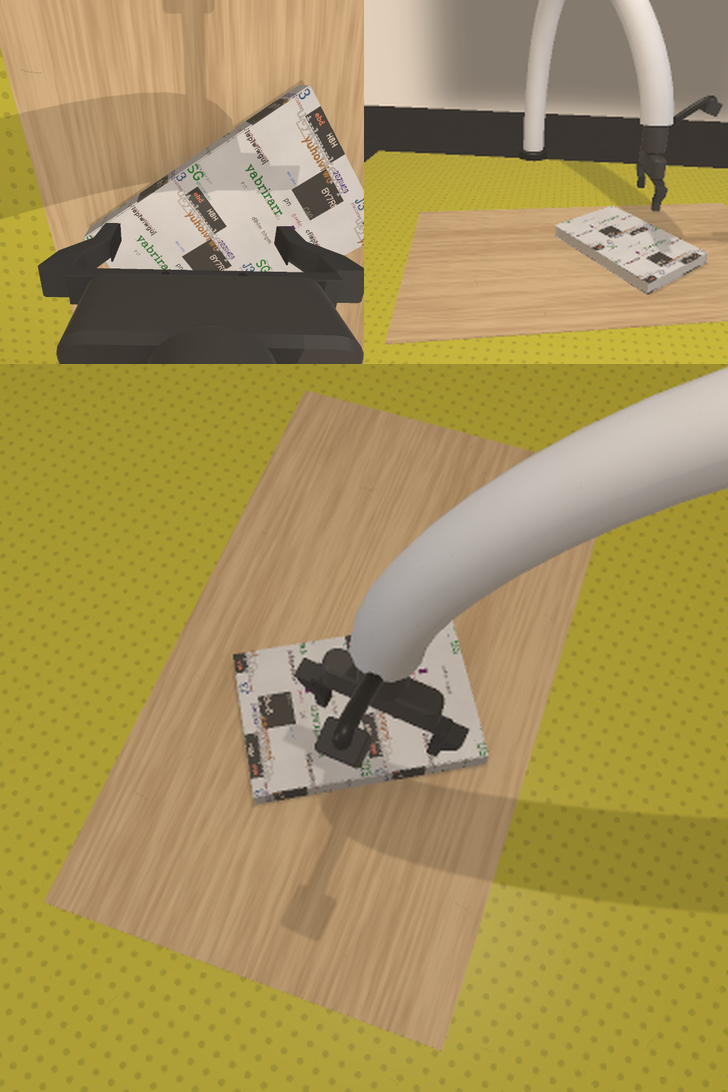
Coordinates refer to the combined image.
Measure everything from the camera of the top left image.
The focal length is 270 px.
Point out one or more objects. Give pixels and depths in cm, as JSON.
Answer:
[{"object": "book", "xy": [247, 197], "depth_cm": 23.2}]

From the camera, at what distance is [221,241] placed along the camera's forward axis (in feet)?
0.807

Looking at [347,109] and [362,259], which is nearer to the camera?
[347,109]

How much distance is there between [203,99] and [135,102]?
57mm

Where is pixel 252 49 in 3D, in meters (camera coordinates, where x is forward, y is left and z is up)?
(0.214, -0.055, 0.104)

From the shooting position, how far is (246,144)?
0.217 m

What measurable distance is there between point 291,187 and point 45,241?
9.30 inches

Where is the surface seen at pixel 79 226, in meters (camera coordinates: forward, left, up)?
(0.262, 0.099, -0.043)

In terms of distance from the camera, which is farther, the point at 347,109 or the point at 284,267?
the point at 284,267

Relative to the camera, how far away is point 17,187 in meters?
0.249

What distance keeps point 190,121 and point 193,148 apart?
23 mm

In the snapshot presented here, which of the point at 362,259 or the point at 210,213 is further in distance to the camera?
the point at 362,259

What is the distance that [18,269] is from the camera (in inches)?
10.93

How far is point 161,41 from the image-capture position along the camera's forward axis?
211 millimetres

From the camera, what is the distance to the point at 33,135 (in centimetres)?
23.2

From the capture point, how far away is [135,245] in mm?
246

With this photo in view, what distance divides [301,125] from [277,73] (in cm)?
4.7

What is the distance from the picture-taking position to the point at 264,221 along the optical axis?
0.788ft
